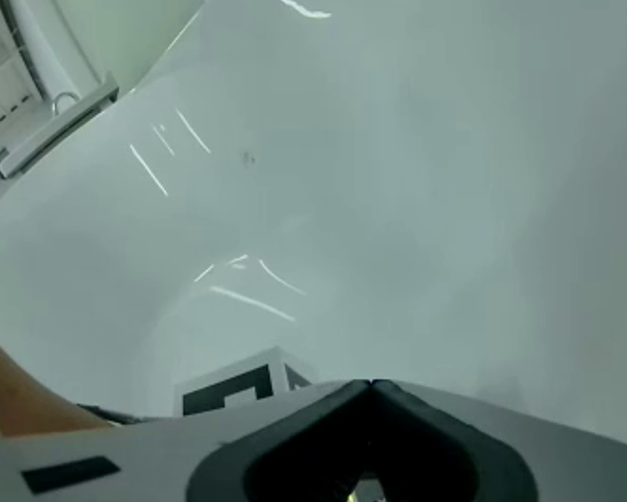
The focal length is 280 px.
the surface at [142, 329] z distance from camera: 77 cm
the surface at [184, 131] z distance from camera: 53 cm
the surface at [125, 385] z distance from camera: 71 cm
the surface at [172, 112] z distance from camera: 52 cm
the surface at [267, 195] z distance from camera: 48 cm
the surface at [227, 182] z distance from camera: 52 cm
